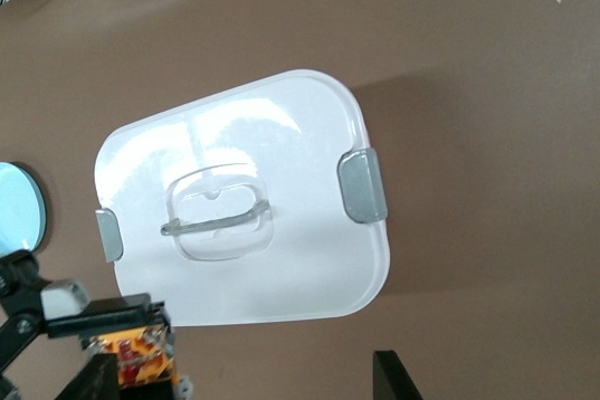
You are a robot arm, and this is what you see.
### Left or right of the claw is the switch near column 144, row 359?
Left

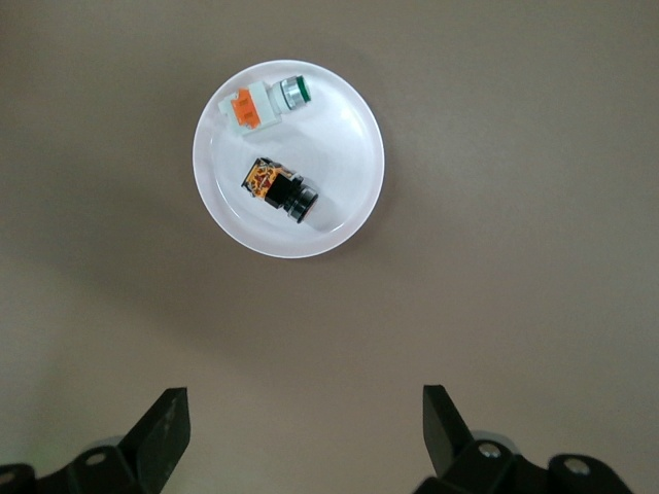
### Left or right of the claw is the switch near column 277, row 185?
Left

